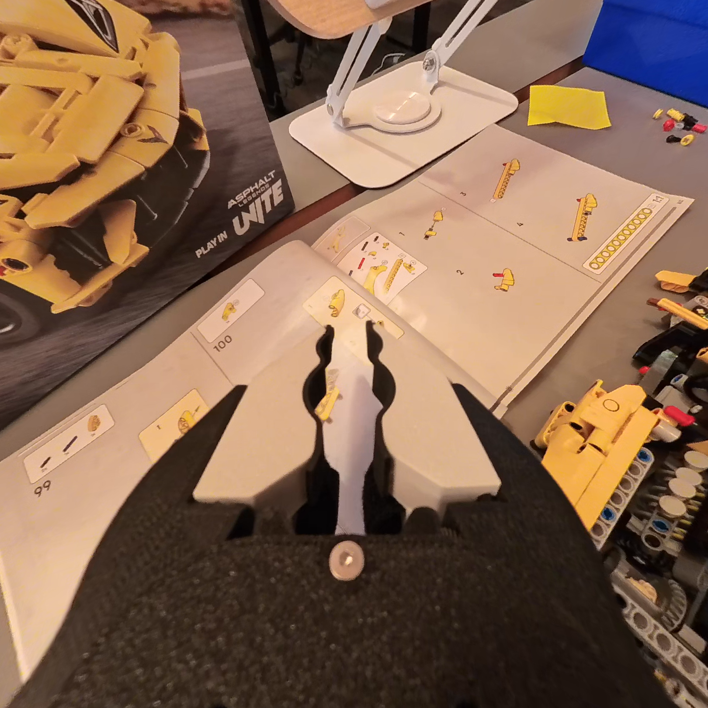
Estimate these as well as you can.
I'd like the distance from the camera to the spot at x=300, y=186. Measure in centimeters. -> 29.8 cm
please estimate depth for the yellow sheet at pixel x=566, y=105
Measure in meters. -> 0.323 m
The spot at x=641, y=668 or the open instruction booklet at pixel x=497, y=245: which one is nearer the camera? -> The spot at x=641, y=668
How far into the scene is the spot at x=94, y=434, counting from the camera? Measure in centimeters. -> 19.5 cm
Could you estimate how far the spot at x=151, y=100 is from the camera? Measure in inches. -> 6.5 in
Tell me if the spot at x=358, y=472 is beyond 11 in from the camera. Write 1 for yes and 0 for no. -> 0
